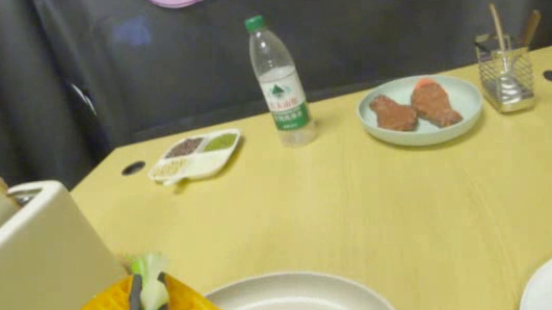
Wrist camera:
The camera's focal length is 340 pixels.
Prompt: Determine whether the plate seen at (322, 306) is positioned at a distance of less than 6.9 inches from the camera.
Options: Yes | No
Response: No

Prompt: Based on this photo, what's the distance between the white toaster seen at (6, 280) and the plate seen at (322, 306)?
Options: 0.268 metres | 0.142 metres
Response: 0.268 metres

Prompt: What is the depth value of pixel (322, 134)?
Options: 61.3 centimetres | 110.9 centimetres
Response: 61.3 centimetres

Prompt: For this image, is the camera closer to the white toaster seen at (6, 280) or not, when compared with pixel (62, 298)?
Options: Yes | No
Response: Yes

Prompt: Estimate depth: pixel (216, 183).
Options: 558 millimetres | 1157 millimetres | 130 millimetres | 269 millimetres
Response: 558 millimetres

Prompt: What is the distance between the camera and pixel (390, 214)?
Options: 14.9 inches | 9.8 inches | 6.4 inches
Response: 14.9 inches

